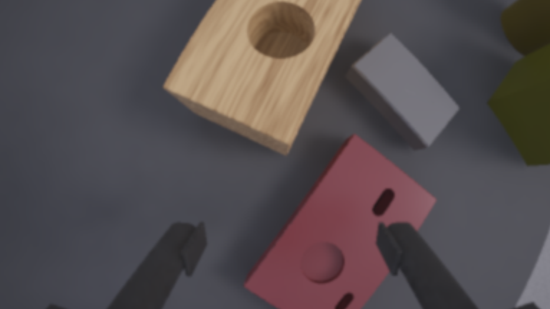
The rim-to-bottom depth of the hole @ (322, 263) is 0.005 m.
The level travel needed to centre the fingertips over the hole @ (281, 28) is 0.089 m.
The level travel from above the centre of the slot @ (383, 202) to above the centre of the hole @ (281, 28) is 0.099 m.
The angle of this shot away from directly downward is 5°.
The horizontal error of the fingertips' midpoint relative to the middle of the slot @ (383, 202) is 0.053 m.
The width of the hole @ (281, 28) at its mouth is 0.031 m.
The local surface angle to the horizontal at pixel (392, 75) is 0°.
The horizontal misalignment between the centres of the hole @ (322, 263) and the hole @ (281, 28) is 0.116 m.
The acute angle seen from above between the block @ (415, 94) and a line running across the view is 46°.
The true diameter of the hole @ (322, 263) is 0.024 m.
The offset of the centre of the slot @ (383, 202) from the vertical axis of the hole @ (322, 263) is 0.047 m.
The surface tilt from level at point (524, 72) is 90°.
